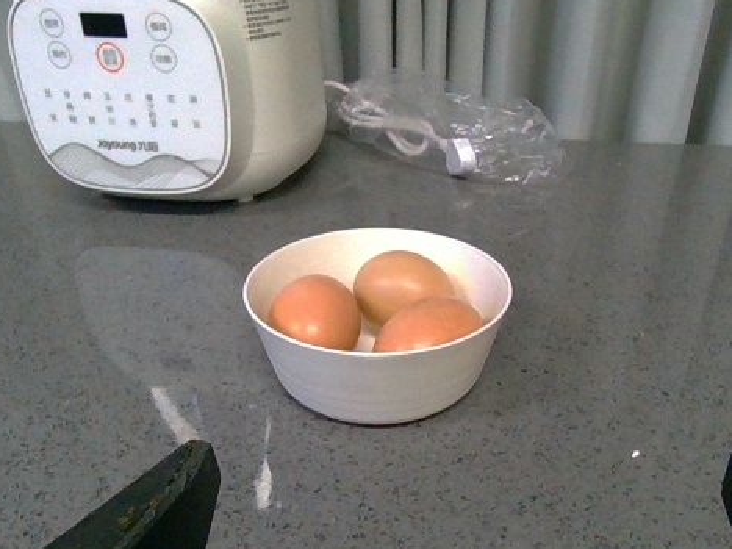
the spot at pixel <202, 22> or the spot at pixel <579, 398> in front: spot at pixel <579, 398>
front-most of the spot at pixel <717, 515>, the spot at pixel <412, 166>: spot at pixel <717, 515>
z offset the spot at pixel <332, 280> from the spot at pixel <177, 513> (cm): 20.6
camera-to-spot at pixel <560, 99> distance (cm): 67.9
